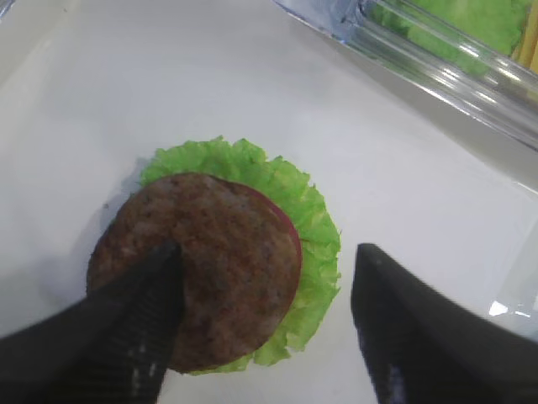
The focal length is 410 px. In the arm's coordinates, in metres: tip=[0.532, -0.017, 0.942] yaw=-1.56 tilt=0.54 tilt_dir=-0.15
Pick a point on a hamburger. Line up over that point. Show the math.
Hamburger: at (267, 319)
Going straight down, the gripper lands at: (250, 263)
Offset right in the picture ≈ 0.006 m
Offset up in the picture ≈ -0.023 m
Picture right, in the arm's axes = (cos(yaw), sin(yaw)) = (cos(-1.56), sin(-1.56)) = (0.011, -1.000)
Picture up, in the arm's axes = (-sin(yaw), cos(yaw)) = (1.000, 0.011)
Move = offset right * picture right + offset up * picture up = 0.006 * (0.011, -1.000) + (-0.023) * (1.000, 0.011) = (-0.023, -0.006) m
Goal = tip + move = (0.532, -0.017) + (-0.023, -0.006) = (0.509, -0.023) m
Distance to move = sqrt((-0.023)^2 + (-0.006)^2) = 0.024 m
Lined up before the move (within 0.02 m)? 0.024 >= 0.02, so no
